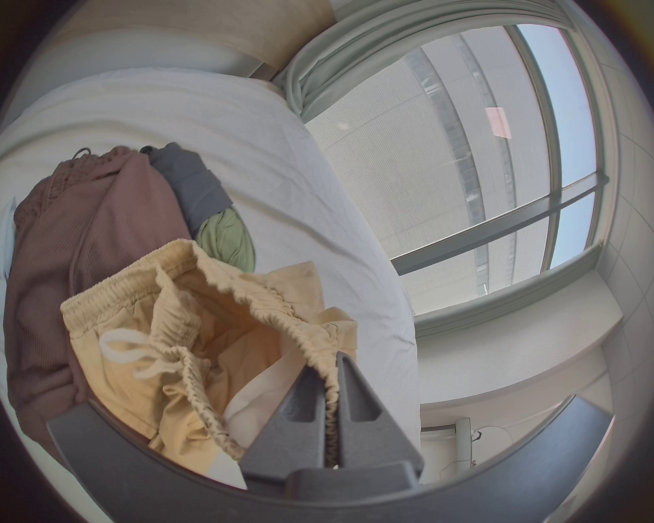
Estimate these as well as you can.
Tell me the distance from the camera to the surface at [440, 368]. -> 1.53 m.
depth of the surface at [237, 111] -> 0.38 m.
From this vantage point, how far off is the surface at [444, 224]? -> 1.20 m.
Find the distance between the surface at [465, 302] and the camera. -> 1.51 m.
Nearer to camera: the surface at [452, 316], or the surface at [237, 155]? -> The surface at [237, 155].
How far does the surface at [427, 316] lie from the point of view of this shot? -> 1.66 m.
